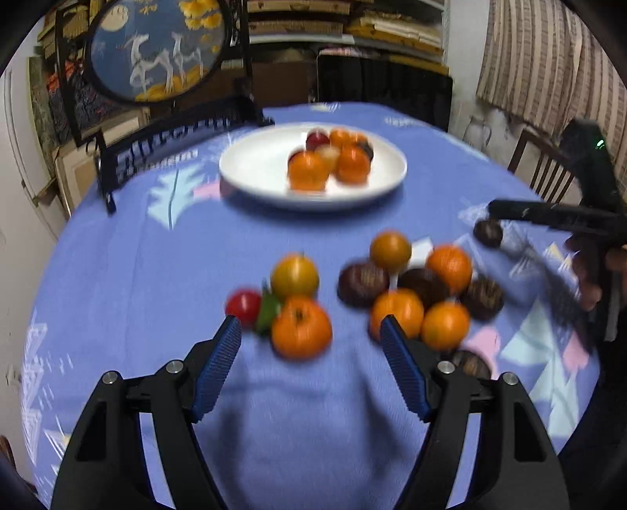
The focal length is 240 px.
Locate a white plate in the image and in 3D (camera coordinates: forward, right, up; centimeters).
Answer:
(250,172), at (31.4, -8.2, 11.9)

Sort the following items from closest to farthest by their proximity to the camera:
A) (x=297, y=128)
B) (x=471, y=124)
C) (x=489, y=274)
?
1. (x=489, y=274)
2. (x=297, y=128)
3. (x=471, y=124)

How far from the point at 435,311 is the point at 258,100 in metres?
1.278

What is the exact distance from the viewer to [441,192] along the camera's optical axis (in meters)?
0.310

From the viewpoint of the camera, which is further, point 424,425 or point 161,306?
point 161,306

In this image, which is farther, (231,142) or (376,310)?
(231,142)

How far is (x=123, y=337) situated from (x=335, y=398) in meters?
0.181

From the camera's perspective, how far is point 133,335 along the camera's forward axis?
0.158 metres

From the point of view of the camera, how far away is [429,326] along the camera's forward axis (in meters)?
0.141

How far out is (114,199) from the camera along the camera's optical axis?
31.2cm

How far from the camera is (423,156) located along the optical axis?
15.40 inches

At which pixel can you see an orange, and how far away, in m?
[301, 334], 0.140 m

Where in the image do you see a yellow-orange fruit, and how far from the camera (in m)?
(294, 275), 0.168 m

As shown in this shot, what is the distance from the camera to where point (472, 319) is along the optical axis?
171 mm

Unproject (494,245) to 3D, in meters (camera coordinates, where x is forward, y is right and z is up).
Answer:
(0.227, 0.220, 0.015)

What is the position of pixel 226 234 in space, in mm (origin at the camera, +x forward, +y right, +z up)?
(242, -87, 25)

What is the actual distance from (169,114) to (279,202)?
34.2 cm

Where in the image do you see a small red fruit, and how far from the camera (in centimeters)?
[244, 307], 15.7 centimeters

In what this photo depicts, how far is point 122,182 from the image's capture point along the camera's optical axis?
336mm

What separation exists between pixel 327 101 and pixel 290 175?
1098mm

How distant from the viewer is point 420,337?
0.147 metres
